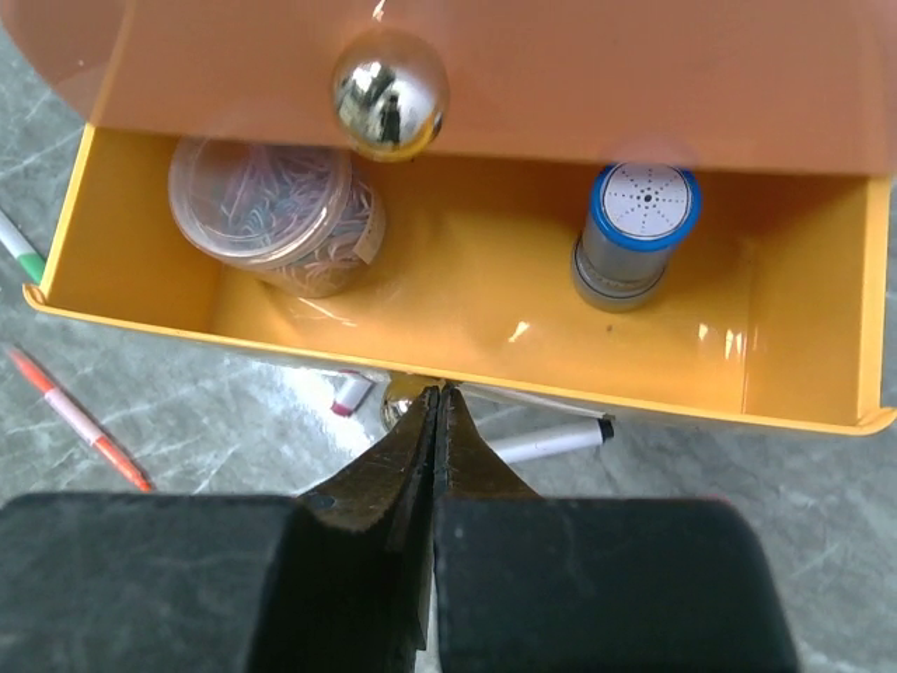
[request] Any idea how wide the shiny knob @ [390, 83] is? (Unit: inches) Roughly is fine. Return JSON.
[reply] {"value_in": 1}
